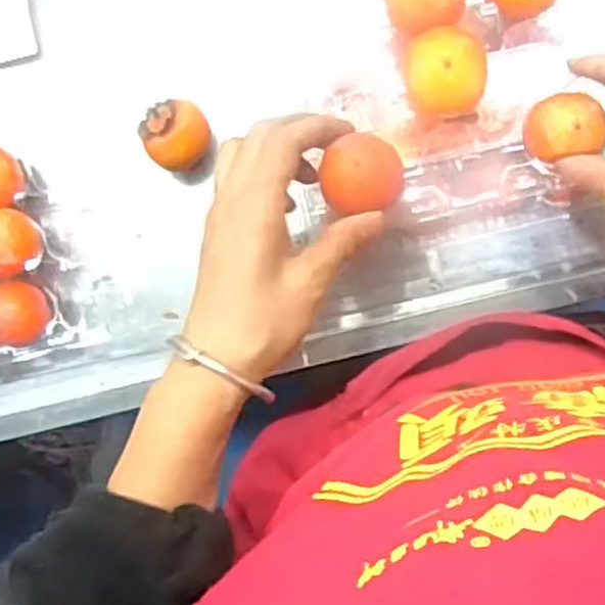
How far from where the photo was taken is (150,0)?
58.4 cm

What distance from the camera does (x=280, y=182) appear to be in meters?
0.415

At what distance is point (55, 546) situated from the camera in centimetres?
36.8

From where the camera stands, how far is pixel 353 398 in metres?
0.498

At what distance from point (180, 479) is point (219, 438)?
28 mm

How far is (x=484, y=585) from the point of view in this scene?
0.204m

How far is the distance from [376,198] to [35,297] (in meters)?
0.244

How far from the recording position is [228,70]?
59.8 cm

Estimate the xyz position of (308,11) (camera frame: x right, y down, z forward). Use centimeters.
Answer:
(0.5, -21.0, 59.1)

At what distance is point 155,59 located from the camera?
1.936ft

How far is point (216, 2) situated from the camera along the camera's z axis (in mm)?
589

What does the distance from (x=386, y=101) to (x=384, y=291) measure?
21.9 centimetres

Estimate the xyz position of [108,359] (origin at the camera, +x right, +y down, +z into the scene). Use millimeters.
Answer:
(-141, 41, 607)

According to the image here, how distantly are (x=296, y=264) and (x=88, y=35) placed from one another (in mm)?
280

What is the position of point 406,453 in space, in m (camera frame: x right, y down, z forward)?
(0.041, 0.059, 0.319)

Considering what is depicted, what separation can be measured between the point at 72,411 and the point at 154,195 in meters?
0.161

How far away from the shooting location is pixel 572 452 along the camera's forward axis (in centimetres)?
25.9
